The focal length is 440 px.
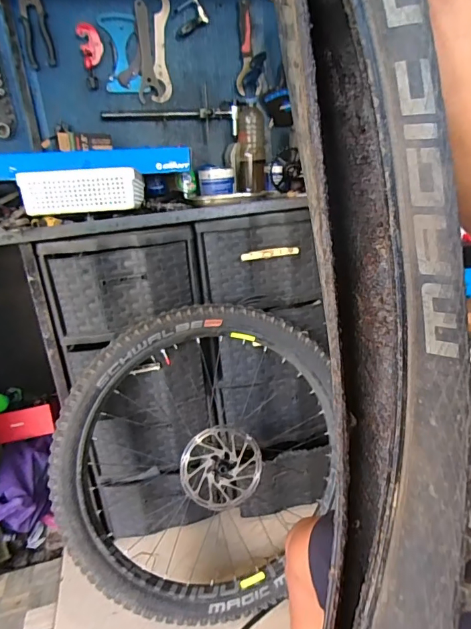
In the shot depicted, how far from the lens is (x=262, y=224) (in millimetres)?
1028

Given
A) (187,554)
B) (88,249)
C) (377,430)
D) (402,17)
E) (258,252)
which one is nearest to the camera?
(402,17)

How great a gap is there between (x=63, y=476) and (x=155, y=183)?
78.8 centimetres

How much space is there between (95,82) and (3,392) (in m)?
0.934

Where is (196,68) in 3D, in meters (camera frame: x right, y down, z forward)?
(-0.108, -0.681, 1.215)

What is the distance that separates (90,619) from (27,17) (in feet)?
4.722

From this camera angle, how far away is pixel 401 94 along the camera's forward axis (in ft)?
0.652

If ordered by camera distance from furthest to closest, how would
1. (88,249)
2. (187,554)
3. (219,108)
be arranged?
(219,108) > (187,554) > (88,249)

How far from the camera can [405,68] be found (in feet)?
0.637

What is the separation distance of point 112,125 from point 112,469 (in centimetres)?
92.5

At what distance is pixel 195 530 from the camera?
120.4cm

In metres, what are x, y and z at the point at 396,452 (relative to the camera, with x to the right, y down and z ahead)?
(0.076, 0.065, 0.205)

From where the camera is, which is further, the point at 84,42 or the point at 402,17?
the point at 84,42

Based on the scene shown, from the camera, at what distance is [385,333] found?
0.824 feet

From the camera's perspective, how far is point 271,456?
1172 millimetres

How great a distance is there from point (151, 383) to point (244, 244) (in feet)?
1.288

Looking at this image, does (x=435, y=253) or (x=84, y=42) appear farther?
(x=84, y=42)

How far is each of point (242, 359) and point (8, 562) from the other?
82.2 cm

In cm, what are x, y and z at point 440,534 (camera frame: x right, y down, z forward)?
(9.2, 9.9, 19.6)

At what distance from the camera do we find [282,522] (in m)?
1.162

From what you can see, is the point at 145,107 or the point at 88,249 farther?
the point at 145,107

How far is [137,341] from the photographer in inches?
36.19

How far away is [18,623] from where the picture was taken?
100.4cm
